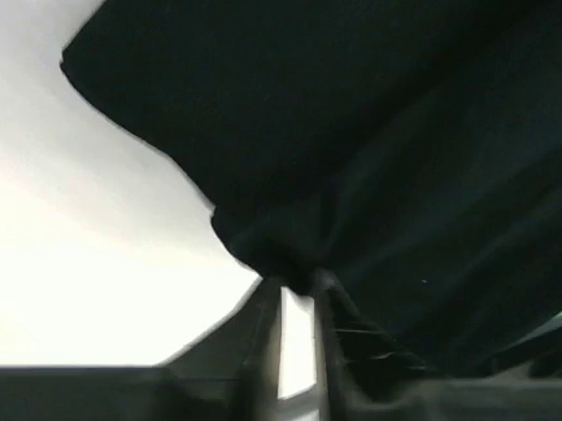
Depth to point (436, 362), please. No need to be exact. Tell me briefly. Point (436, 362) lies at roughly 0.23 metres from the camera.
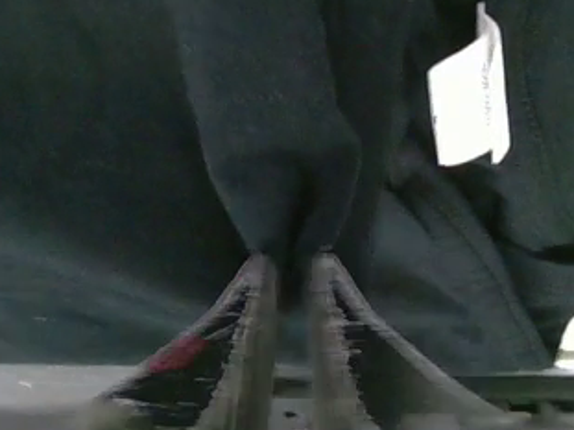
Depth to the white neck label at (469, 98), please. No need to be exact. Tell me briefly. The white neck label at (469, 98) lies at roughly 0.17 metres from the camera.
